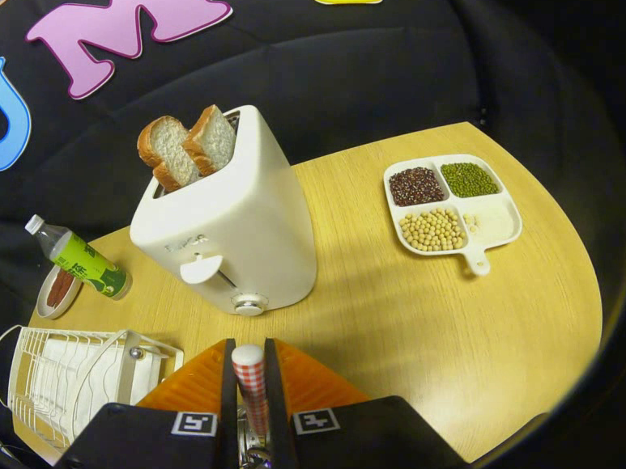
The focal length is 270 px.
> The white toaster at (231, 227) and the orange plate at (190, 389): which one is nearer to the camera?
orange plate
> From the camera's point of view, which is nearer: pixel (374, 240) or the spoon at (253, 389)?
spoon at (253, 389)
> What depth would a depth sensor at the camera report for the small dish at (58, 292)? In m, please. Just the number.
0.371
> What distance separates the green-labelled bottle at (81, 259) from the wooden table at (453, 340)? In m, please. Just the number.
0.464
> What distance separates the wooden table at (453, 340) from the camera? In m, please. Just the number.
0.201
> Checking: how far is the green-labelled bottle at (81, 259) from my camera right now? In m, please. Just the number.
0.264
> Pixel (343, 242) is how far from the camera? In m, please. Just the number.
0.312
> Give me the range from the camera to pixel (94, 224). In m, please. Just the number.
0.506
